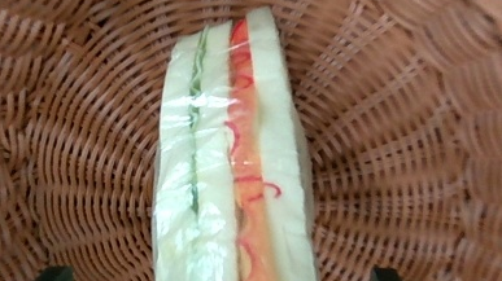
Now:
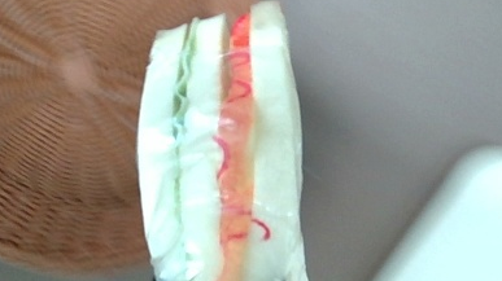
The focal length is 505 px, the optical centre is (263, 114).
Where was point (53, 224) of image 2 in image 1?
out of view
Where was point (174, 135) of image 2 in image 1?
moved
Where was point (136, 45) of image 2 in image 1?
[323, 167]
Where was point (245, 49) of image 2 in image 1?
moved
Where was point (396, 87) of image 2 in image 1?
out of view
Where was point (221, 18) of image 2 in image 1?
moved
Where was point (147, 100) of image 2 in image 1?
moved
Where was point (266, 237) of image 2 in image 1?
moved
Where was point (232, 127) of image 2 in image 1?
moved
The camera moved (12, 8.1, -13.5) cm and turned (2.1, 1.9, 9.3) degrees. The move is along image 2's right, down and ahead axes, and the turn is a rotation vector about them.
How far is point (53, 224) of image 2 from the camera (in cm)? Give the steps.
Same point in image 1: out of view, so can't triangulate
Estimated depth ≈ 38.8 cm
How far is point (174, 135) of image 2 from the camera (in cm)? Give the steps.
Same point in image 1: it moved, so can't triangulate
Estimated depth ≈ 14.3 cm
